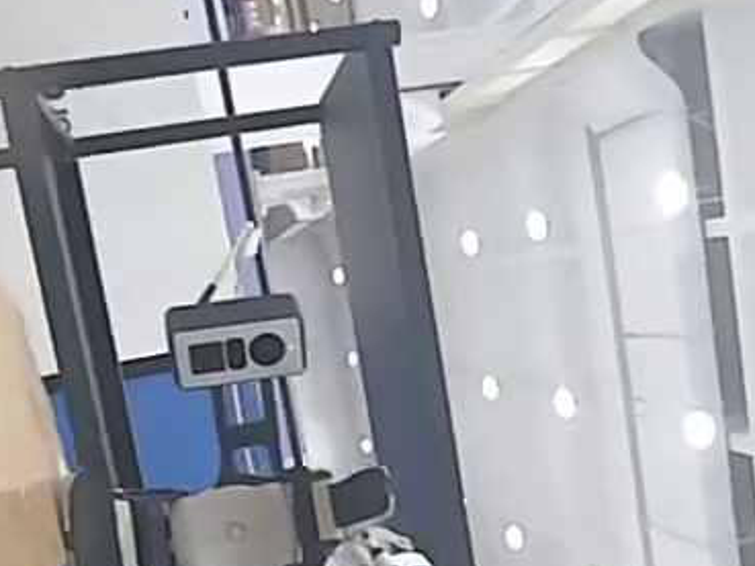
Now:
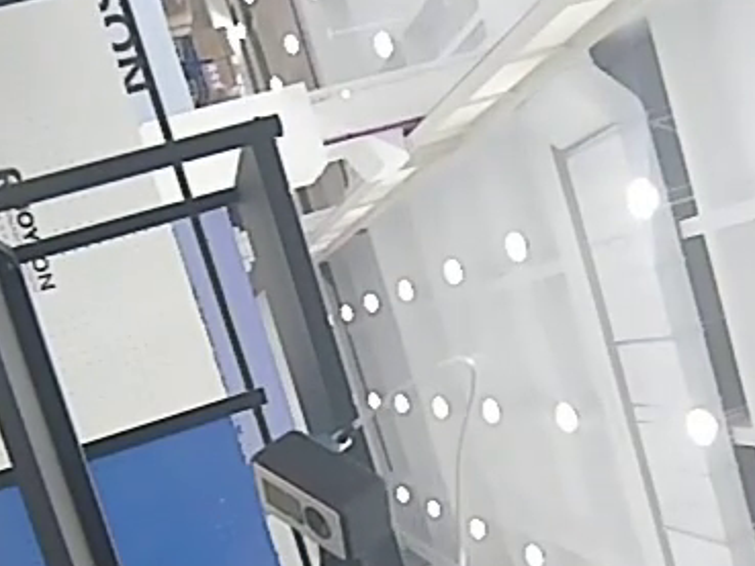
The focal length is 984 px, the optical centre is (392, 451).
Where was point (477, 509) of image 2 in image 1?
[463, 484]
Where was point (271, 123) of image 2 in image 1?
[387, 28]
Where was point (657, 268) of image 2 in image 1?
[677, 265]
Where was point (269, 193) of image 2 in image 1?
[376, 102]
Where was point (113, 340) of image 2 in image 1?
[127, 268]
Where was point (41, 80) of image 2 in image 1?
out of view
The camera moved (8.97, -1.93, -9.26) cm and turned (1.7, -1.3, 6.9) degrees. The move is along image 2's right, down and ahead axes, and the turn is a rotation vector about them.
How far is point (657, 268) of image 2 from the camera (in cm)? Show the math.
Same point in image 1: (677, 265)
Lens distortion: small
With the camera's turn undone = (677, 265) rotated by (-1.7, 1.3, -6.9) degrees = (677, 260)
Shift in x = 677 - 657 = 20 px
Pixels from centre = 677 - 392 = 285 px
Depth = (focal length * move right - pixels from centre * move ahead) / shift = (984 * 8.97 - 285 * (-9.26)) / 20 = (8826.48 - (-2639.1)) / 20 = 11465.58 / 20 = 573.3 cm
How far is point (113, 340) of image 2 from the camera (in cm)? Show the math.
Same point in image 1: (127, 268)
Lens distortion: small
With the camera's turn undone = (127, 268) rotated by (-1.7, 1.3, -6.9) degrees = (134, 330)
Shift in x = 134 - 113 = 21 px
Pixels from centre = 134 - 392 = -258 px
Depth = (focal length * move right - pixels from centre * move ahead) / shift = (984 * 8.97 - (-258) * (-9.26)) / 21 = (8826.48 - 2389.08) / 21 = 6437.4 / 21 = 306.5 cm
